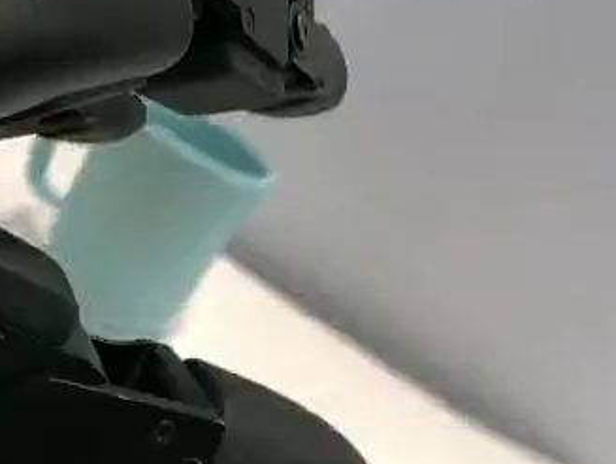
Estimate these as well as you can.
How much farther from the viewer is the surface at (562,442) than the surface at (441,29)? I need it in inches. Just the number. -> 3.6
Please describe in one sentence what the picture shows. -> A tilted light blue mug with a handle is positioned between the black fingers of a gripper, with a pale surface and a plain grey area behind it.
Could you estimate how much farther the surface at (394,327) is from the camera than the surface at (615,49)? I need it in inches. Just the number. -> 3.0
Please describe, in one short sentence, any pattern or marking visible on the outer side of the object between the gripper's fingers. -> Its visible outer side is plain, with no evident pattern or marking.
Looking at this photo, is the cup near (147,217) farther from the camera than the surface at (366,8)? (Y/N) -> N
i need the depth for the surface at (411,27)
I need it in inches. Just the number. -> 16.8
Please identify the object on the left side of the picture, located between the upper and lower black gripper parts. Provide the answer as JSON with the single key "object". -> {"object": "mug"}
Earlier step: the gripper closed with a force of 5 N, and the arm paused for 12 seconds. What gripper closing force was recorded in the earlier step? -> 5 N
